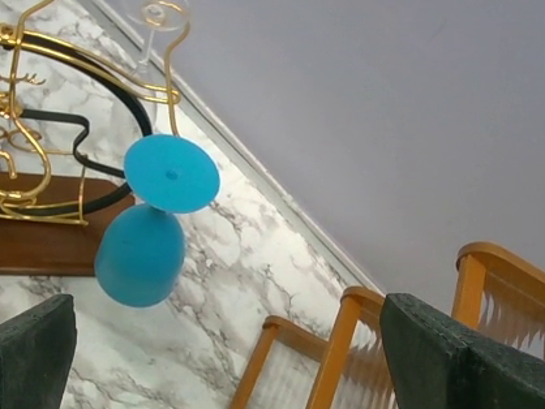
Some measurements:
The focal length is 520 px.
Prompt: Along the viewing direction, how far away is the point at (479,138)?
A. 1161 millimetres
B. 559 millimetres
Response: B

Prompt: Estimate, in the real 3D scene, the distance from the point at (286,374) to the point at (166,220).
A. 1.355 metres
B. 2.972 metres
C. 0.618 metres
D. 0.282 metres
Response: D

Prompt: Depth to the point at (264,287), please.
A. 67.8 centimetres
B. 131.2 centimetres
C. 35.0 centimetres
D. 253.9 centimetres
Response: A

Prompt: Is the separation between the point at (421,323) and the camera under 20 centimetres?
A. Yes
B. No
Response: A

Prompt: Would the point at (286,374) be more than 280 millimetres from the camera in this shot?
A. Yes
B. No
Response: A

